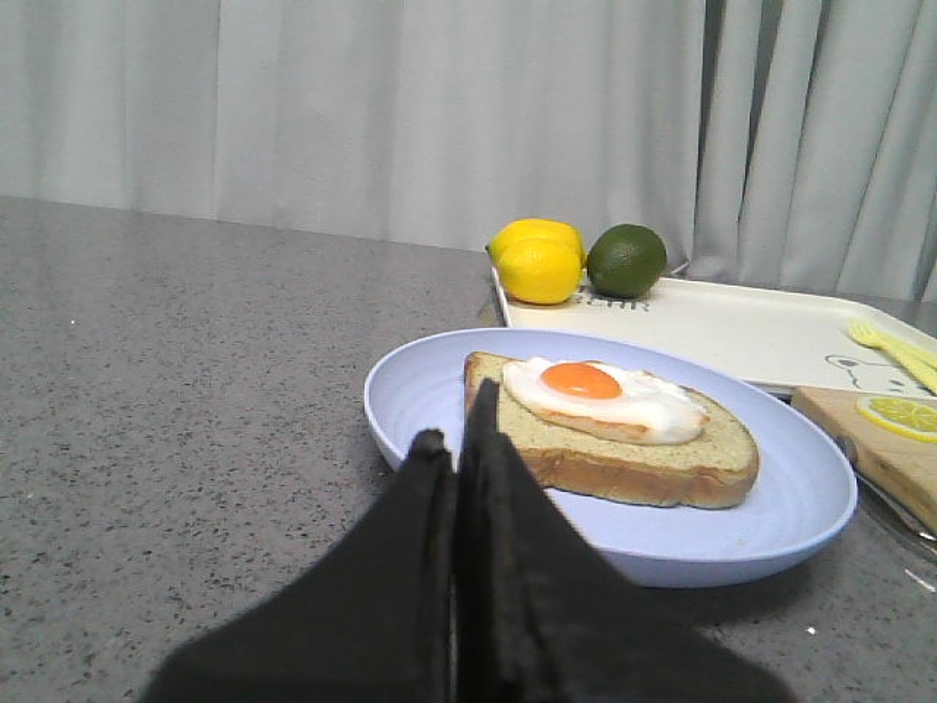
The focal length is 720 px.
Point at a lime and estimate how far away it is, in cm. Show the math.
Pixel: (625, 262)
Endpoints: (596, 291), (654, 233)
Apparent span = sqrt((654 - 596)^2 + (291 - 233)^2) = 82 px
Physical span: about 7.5 cm
Distance from the camera = focal length * physical span / apparent span = 720 * 7.5 / 82 = 65.9 cm
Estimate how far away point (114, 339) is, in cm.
43.4
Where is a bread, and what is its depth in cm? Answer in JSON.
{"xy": [704, 472], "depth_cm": 31.5}
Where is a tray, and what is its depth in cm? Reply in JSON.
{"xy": [779, 340], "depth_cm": 60.5}
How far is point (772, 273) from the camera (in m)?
0.829
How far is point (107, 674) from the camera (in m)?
0.203
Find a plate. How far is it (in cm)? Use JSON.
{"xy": [798, 506], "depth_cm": 32.2}
